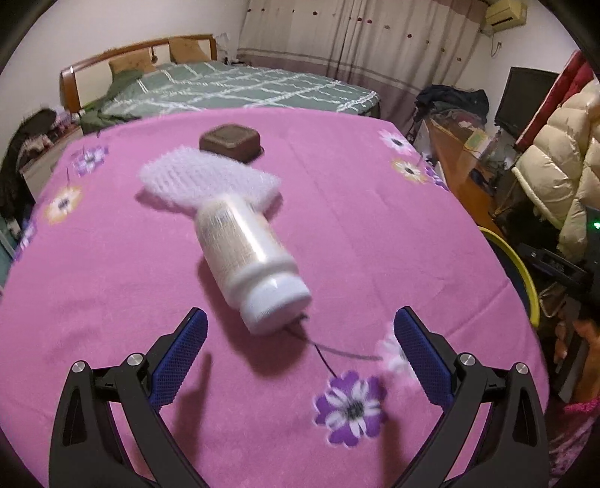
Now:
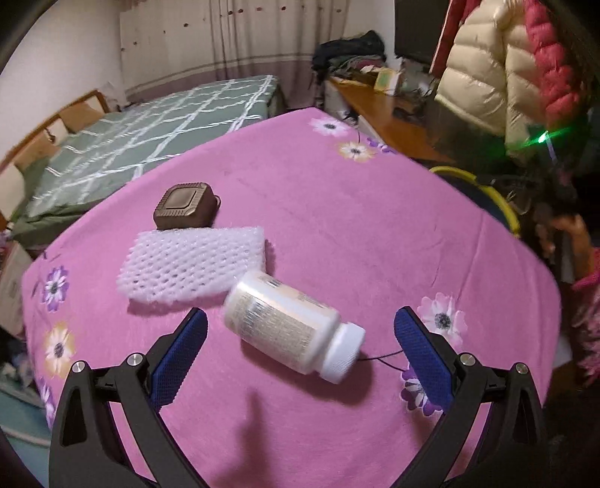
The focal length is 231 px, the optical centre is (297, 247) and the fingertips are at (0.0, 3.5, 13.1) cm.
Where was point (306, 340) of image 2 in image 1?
[242, 260]
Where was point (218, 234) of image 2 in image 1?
[240, 168]
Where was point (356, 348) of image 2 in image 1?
[284, 299]
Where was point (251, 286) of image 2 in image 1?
[233, 198]
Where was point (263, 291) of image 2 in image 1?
[240, 208]
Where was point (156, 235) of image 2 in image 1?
[193, 151]
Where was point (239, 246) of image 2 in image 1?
[250, 181]
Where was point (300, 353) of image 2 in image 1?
[231, 270]
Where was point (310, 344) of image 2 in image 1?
[244, 267]
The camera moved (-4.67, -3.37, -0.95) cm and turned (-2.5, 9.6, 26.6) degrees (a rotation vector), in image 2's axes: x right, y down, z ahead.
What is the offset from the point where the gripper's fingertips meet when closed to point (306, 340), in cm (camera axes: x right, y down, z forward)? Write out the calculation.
Match in image 1: (242, 260)
Lens distortion: small
Corrected for the turn = (242, 260) rotated by (2.5, -9.6, -26.6) degrees = (211, 284)
Parallax in x = 211 − 306 = -95 px
Pixels from centre = 211 − 297 = -86 px
Depth = (focal length × move right − pixels from centre × move ahead) ÷ parallax = (231 × (-4.67) − (-86) × (-0.95)) ÷ (-95) = (-1078.77 − 81.7) ÷ (-95) = -1160.47 ÷ (-95) = 12.2 cm
Right of the camera ≈ 0.5 cm
Down from the camera ≈ 5.2 cm
From the fingertips = (right, down, depth) − fingertips = (0.5, 5.2, 12.2) − (0.0, 3.5, 13.1) = (0.5, 1.7, -0.9) cm
Between the fingers? maybe
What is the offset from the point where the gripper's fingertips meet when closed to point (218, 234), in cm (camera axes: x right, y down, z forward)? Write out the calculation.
Match in image 1: (240, 168)
Lens distortion: small
Corrected for the turn = (240, 168) rotated by (2.5, -9.6, -26.6) degrees = (162, 197)
Parallax in x = 162 − 218 = -56 px
Pixels from centre = 162 − 297 = -135 px
Depth = (focal length × move right − pixels from centre × move ahead) ÷ parallax = (231 × (-4.67) − (-135) × (-0.95)) ÷ (-56) = (-1078.77 − 128.25) ÷ (-56) = -1207.02 ÷ (-56) = 21.6 cm
Right of the camera ≈ -7.8 cm
Down from the camera ≈ -1.2 cm
From the fingertips = (right, down, depth) − fingertips = (-7.8, -1.2, 21.6) − (0.0, 3.5, 13.1) = (-7.8, -4.7, 8.5) cm
Between the fingers? no
